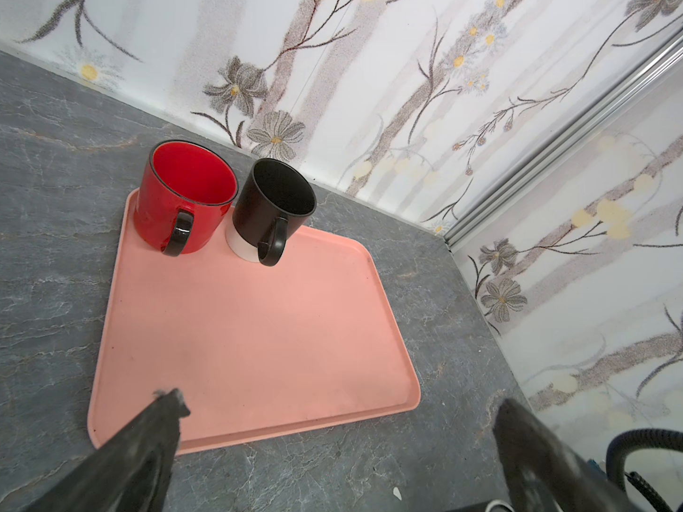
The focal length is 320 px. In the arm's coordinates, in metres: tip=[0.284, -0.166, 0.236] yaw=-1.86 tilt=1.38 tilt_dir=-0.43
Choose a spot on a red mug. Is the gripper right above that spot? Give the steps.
Red mug: pixel (168, 215)
Spot straight below the gripper: below the picture
Offset right in the picture ≈ -0.078 m
Offset up in the picture ≈ 0.205 m
Picture right, in the arm's axes = (cos(yaw), sin(yaw)) = (cos(-1.86), sin(-1.86)) = (-0.285, -0.958)
Picture up, in the arm's axes = (-sin(yaw), cos(yaw)) = (0.958, -0.285)
Move = offset right × picture right + offset up × picture up = -0.078 × (-0.285, -0.958) + 0.205 × (0.958, -0.285) = (0.219, 0.016) m
New position = tip + move = (0.284, -0.166) + (0.219, 0.016) = (0.503, -0.150) m
Distance to move = √(0.219² + 0.016²) = 0.220 m
Lined up (within 0.02 m)? 0.220 ≥ 0.02, so no
